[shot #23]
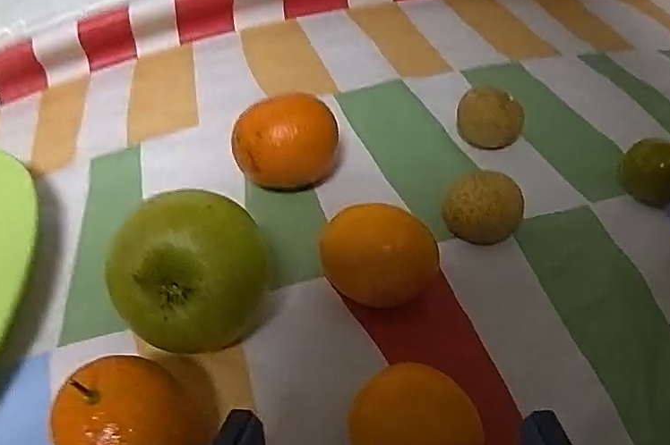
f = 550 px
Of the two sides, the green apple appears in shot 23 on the left.
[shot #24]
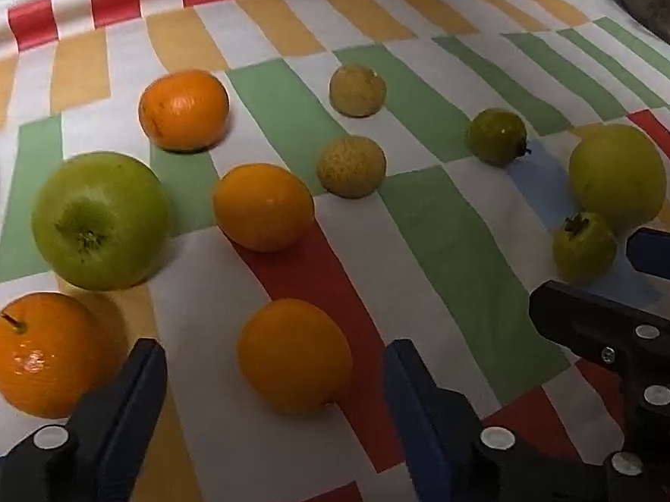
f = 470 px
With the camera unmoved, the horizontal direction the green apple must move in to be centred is right.
